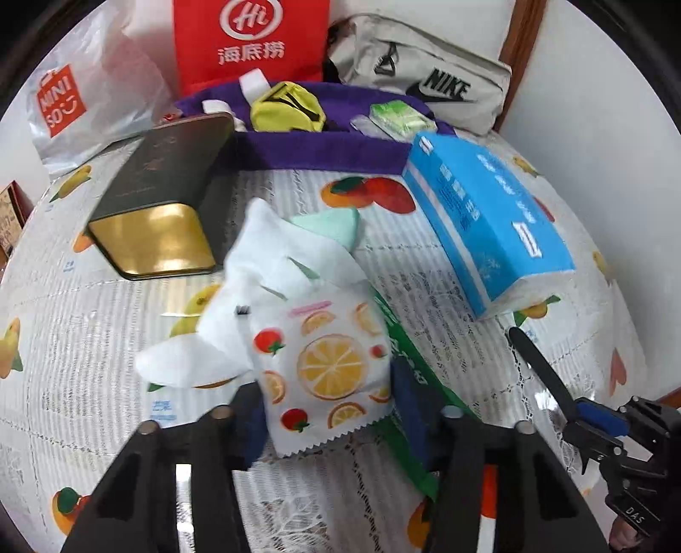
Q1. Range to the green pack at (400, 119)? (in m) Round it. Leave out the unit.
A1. 0.25

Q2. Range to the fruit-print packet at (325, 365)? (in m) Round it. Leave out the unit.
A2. 0.10

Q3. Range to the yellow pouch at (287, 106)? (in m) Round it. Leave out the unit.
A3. 0.19

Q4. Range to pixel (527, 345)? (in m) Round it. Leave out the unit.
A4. 0.14

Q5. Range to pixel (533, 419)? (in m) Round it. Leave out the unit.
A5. 0.13

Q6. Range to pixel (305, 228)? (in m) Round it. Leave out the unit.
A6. 0.15

